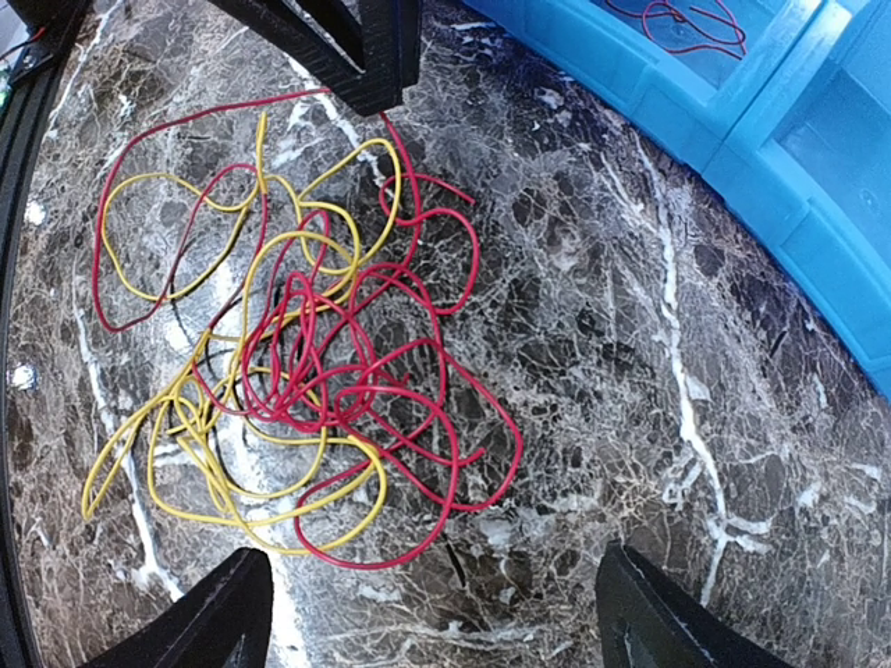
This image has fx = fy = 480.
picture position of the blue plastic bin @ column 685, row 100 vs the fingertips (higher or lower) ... higher
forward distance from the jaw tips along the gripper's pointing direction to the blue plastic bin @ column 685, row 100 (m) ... 0.112
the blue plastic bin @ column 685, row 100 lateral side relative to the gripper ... right
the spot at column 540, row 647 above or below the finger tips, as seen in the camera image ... below
